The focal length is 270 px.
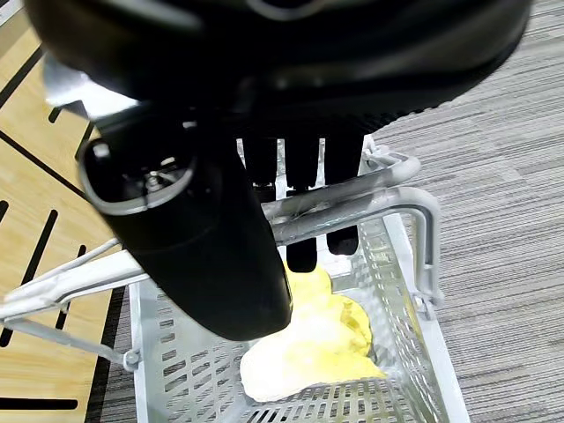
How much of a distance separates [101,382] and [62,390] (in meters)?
0.11

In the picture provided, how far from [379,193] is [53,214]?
2.403ft

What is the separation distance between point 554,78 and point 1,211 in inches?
60.41

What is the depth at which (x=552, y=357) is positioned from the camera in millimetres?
472

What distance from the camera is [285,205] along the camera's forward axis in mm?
101

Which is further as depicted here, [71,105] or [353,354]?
[353,354]

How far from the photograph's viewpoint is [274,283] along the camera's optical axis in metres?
0.09

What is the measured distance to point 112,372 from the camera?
64.1 centimetres

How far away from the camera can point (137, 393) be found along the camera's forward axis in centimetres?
24.5

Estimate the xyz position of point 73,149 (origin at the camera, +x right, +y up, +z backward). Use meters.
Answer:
(-0.542, 0.184, -0.691)

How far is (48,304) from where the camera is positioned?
0.14 m

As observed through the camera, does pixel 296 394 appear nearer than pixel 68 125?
Yes

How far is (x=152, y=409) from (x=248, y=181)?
28.1 centimetres

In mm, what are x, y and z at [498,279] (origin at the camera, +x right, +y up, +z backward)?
(461, -127, -565)

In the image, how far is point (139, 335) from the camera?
257mm

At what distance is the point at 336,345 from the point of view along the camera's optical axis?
0.36 m

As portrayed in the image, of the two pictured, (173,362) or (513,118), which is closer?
(173,362)
